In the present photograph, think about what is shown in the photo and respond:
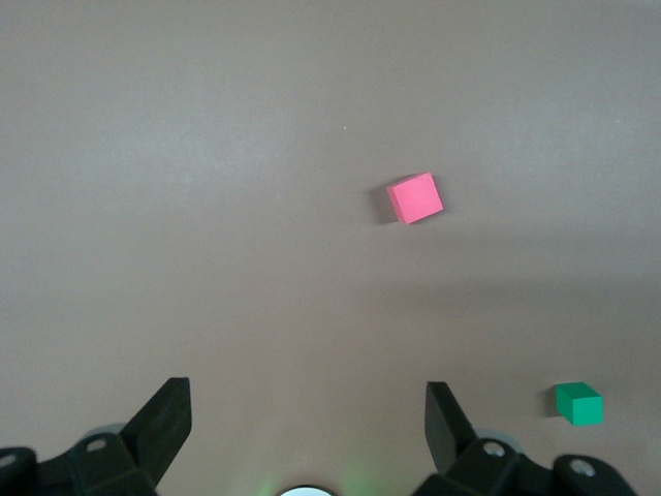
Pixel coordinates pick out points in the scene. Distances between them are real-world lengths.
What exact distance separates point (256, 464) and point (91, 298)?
0.411 meters

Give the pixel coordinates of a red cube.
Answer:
[416, 198]

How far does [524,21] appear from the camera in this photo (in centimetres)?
60.4

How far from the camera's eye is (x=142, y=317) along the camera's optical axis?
67.4cm

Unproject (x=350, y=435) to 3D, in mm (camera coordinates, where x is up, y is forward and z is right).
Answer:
(-328, 714, 30)

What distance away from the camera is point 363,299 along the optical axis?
2.207 ft

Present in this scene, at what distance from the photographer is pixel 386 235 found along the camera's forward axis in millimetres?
655

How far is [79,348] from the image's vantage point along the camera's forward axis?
682 millimetres

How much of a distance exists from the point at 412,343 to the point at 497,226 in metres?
0.241

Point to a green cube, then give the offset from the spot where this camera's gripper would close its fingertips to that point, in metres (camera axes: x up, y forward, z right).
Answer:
(578,403), offset (-0.187, 0.491, 0.415)

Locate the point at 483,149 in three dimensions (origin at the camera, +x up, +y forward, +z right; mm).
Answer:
(164, 635, 239)

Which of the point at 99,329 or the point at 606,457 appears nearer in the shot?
the point at 99,329

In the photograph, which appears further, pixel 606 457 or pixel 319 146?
pixel 606 457

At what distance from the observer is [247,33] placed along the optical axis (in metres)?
0.602

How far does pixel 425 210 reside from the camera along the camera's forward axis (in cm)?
59.0

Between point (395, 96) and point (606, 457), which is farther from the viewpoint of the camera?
point (606, 457)

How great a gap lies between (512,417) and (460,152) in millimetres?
477

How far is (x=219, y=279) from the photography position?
2.181 ft

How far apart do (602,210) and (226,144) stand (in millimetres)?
619
